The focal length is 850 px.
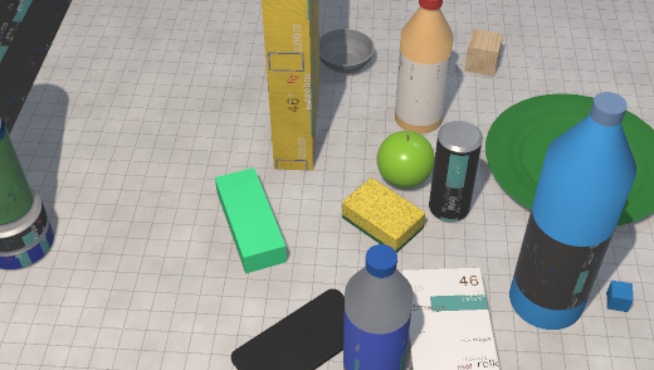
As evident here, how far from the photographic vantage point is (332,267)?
1.030 meters

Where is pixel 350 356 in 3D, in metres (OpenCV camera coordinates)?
(0.025, 0.180, 0.885)

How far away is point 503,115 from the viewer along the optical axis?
1190 millimetres

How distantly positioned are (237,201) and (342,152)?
181mm

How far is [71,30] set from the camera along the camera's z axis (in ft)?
4.417

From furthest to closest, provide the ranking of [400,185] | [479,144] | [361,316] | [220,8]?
[220,8]
[400,185]
[479,144]
[361,316]

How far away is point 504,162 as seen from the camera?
113.1 centimetres

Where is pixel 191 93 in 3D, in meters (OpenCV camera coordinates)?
(-0.198, -0.133, 1.245)

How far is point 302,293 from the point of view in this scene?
1.004m

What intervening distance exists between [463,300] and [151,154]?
479 mm

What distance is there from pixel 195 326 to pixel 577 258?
17.04 inches

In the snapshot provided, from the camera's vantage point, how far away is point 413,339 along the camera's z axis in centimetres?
91.6

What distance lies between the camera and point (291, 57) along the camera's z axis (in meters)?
0.997

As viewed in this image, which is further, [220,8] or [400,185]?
[220,8]

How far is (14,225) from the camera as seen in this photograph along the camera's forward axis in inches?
38.81

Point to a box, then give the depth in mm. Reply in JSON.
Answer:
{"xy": [453, 351], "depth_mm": 905}

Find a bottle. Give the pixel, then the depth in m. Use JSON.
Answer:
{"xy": [424, 66], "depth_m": 1.096}

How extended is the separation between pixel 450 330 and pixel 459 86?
45.6cm
